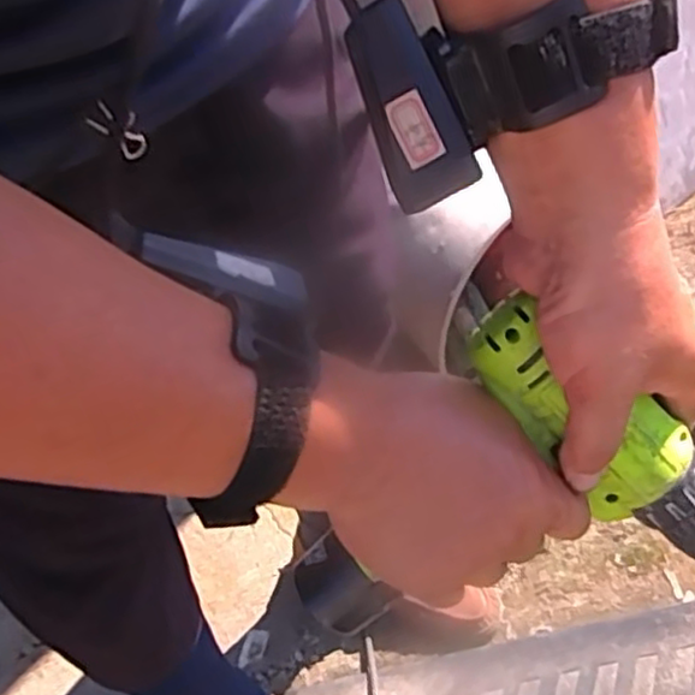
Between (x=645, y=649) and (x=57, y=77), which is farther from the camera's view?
(x=645, y=649)

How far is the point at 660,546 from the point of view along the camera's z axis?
2.818ft

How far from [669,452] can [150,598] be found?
39.0cm

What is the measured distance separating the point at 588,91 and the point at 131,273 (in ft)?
0.551

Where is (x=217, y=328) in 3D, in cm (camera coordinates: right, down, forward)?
(-4.2, -0.4, 27.9)

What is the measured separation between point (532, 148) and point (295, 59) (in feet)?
0.685

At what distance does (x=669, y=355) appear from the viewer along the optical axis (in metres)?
0.320

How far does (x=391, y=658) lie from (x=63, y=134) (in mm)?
660

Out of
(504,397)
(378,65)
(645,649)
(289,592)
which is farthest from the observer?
(289,592)

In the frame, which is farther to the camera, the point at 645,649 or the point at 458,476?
the point at 645,649

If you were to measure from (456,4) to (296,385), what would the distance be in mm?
147

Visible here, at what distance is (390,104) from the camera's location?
0.306 meters

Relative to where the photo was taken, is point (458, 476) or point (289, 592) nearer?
point (458, 476)

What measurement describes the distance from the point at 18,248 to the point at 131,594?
385 millimetres

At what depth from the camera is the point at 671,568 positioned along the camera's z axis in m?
0.838

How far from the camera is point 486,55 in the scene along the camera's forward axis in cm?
29.7

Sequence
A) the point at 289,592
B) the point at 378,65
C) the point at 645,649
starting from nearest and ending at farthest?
1. the point at 378,65
2. the point at 645,649
3. the point at 289,592

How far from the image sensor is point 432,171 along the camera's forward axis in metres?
0.311

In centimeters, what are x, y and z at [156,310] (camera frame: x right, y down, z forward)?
(-5.9, -1.0, 26.8)

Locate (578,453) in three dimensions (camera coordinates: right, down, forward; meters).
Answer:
(0.103, 0.047, 0.339)

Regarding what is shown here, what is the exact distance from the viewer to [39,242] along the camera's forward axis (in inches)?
9.82

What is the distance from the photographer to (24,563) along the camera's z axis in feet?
1.769

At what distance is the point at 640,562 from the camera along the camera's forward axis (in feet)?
2.805
